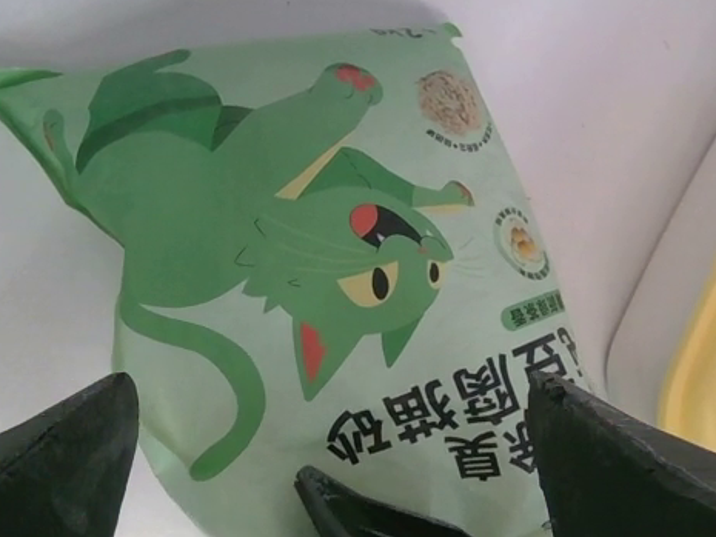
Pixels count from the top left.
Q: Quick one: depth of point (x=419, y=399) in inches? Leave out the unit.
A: 11.0
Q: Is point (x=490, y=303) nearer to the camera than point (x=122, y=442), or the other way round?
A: point (x=122, y=442)
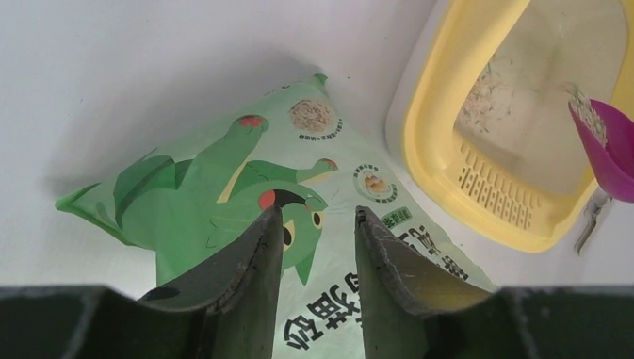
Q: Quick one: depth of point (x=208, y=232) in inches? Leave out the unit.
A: 11.3
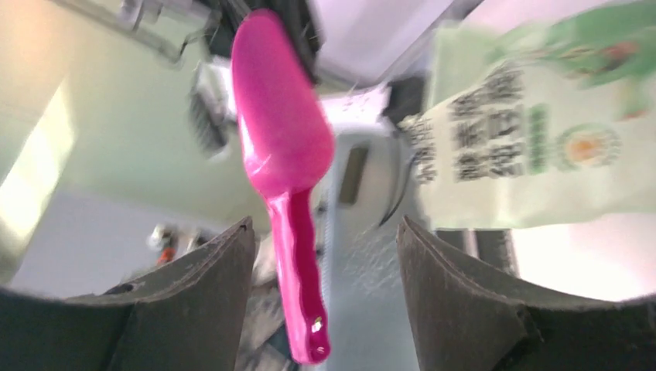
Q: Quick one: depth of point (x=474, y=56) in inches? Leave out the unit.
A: 14.3
